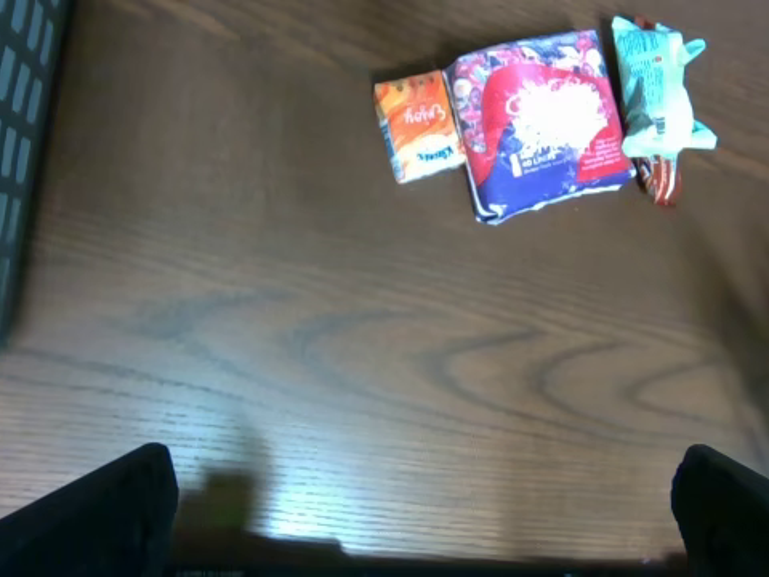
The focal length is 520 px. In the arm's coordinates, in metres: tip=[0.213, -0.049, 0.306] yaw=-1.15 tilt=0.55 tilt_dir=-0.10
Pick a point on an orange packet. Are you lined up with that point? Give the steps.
Orange packet: at (410, 98)
Spot straight below the gripper: (301, 338)
Error right in the picture ≈ 0.074 m
Error up in the picture ≈ 0.180 m
Picture right, in the arm's axes = (cos(yaw), sin(yaw)) = (cos(-1.15), sin(-1.15)) = (0.408, -0.913)
Picture up, in the arm's axes = (-sin(yaw), cos(yaw)) = (0.913, 0.408)
Move = error right × picture right + error up × picture up = 0.074 × (0.408, -0.913) + 0.180 × (0.913, 0.408) = (0.195, 0.006) m
Target = tip + move = (0.213, -0.049) + (0.195, 0.006) = (0.408, -0.043) m
Distance to move = √(0.195² + 0.006²) = 0.195 m
Lined up (within 0.02 m)? 0.195 ≥ 0.02, so no
